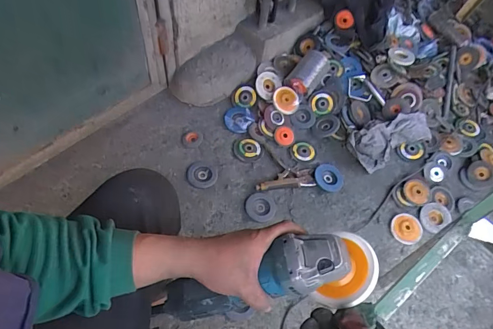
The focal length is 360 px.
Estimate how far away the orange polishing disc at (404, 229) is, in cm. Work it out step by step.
Edge pixels: (389, 229), (423, 230)
True span ≈ 10.0 cm
Span in the image = √((423 - 389)² + (230 - 229)²) = 34 px
Depth = focal length · true span / span in the image = 360 · 10.0 / 34 = 105.9 cm
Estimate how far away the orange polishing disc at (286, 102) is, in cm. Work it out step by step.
Edge pixels: (286, 86), (286, 115)
True span ≈ 9.8 cm
Span in the image = 115 - 86 = 29 px
Depth = focal length · true span / span in the image = 360 · 9.8 / 29 = 121.7 cm
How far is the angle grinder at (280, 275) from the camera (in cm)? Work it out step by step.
Edge pixels: (166, 285), (378, 268)
True span ≈ 26.1 cm
Span in the image = √((378 - 166)² + (285 - 268)²) = 213 px
Depth = focal length · true span / span in the image = 360 · 26.1 / 213 = 44.1 cm
